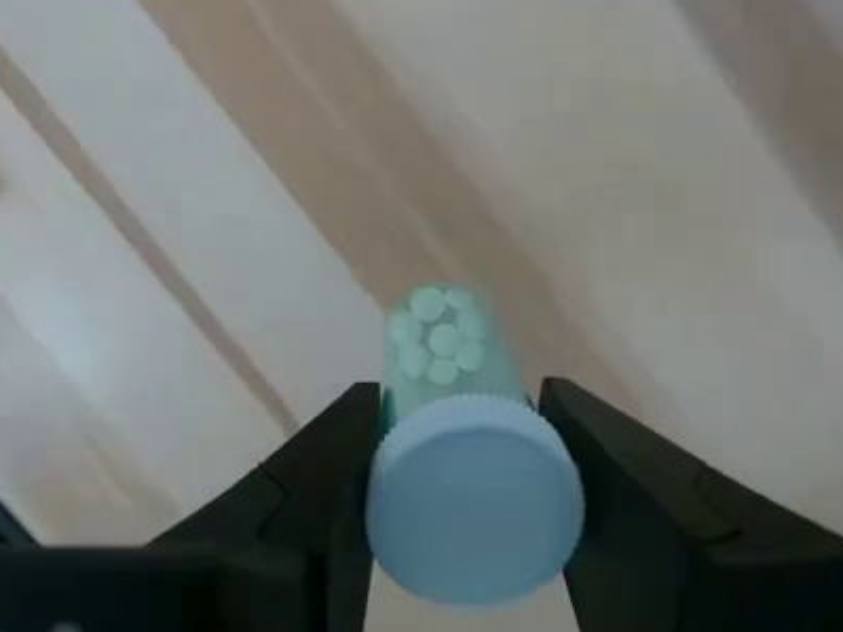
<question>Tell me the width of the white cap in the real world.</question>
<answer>2.4 centimeters.</answer>
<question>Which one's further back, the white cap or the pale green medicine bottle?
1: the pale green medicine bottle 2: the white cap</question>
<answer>1</answer>
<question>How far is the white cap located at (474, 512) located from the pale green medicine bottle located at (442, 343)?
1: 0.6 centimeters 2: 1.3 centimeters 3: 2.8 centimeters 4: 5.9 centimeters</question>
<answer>3</answer>
